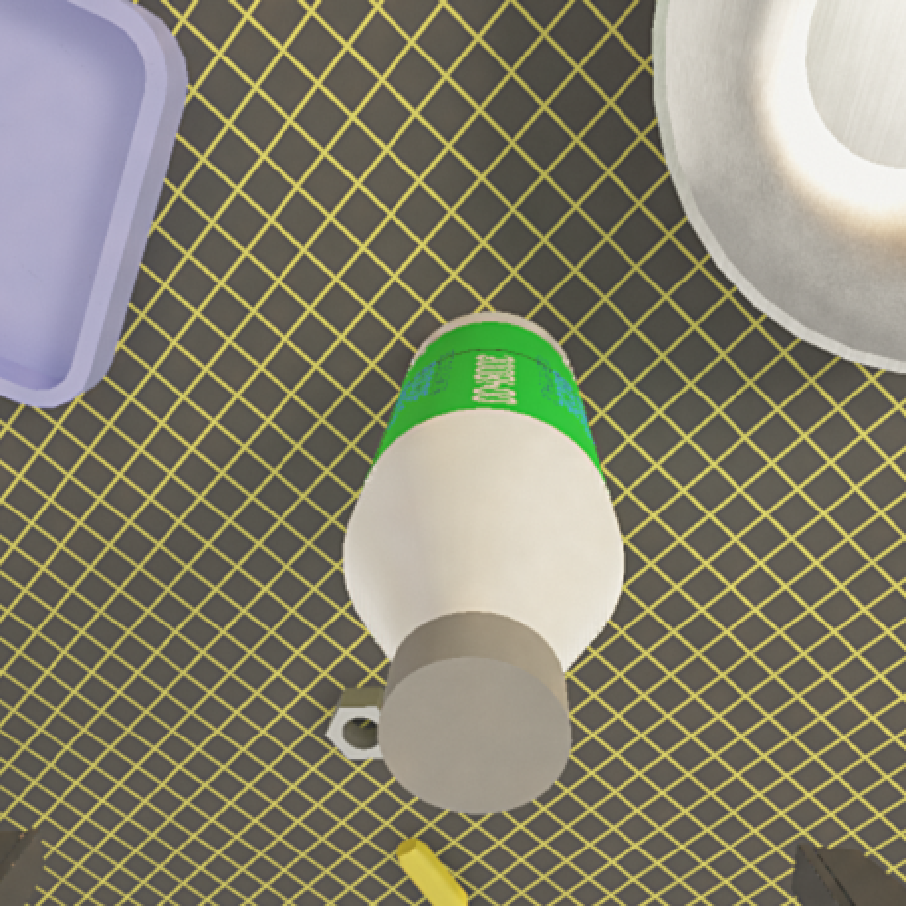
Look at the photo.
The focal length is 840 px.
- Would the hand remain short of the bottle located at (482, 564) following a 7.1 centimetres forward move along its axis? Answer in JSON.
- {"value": false}
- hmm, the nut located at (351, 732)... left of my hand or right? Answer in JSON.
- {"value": "left"}
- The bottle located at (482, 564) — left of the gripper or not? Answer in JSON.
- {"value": false}
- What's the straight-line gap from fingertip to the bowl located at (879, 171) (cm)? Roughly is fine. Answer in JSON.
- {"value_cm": 25}
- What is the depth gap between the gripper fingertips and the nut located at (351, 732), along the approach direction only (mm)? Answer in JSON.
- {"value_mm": 223}
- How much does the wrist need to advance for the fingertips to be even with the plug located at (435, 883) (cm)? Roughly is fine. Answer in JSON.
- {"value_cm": 23}
